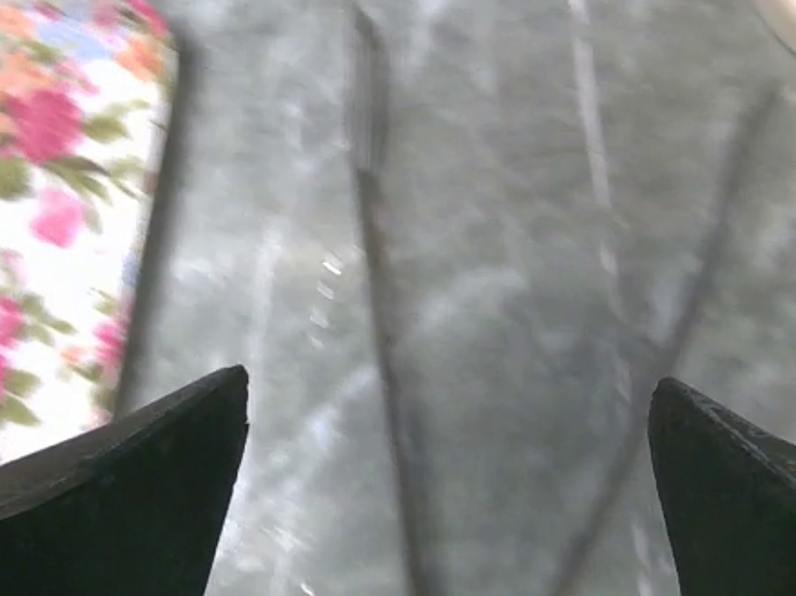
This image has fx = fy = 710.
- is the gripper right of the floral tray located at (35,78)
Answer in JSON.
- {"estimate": true}
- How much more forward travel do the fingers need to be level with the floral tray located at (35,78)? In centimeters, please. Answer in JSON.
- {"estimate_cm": 13.5}
